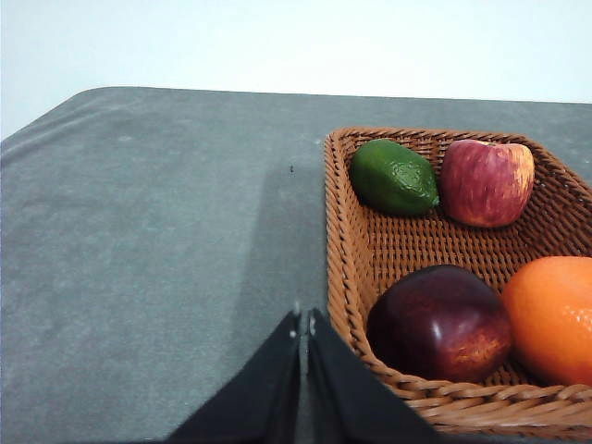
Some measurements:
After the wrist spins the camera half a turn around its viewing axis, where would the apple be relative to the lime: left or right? Left.
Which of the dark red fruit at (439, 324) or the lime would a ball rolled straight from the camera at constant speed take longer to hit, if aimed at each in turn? The lime.
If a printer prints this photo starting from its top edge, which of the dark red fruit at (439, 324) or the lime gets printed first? The lime.
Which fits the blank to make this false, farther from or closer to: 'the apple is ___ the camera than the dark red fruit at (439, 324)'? Closer to.
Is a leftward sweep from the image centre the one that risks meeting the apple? No.
